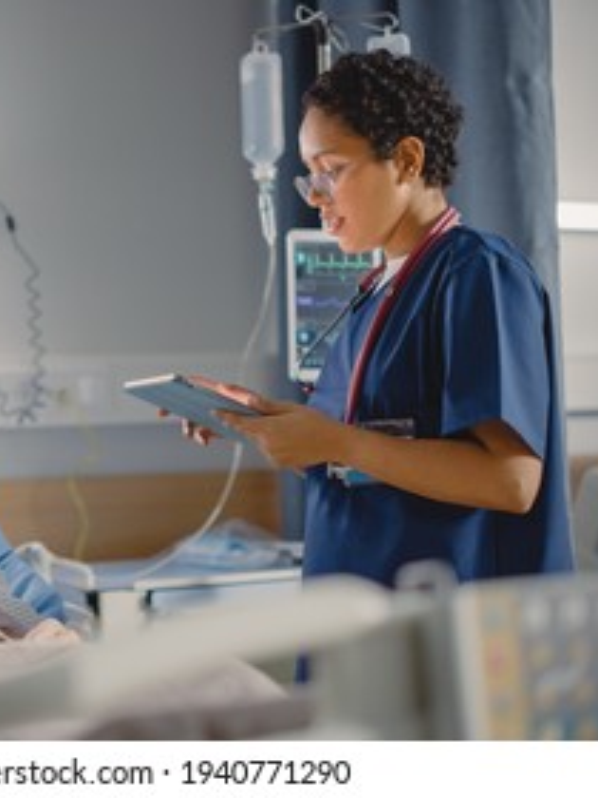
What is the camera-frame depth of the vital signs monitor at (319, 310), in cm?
196.6
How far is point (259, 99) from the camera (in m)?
2.104
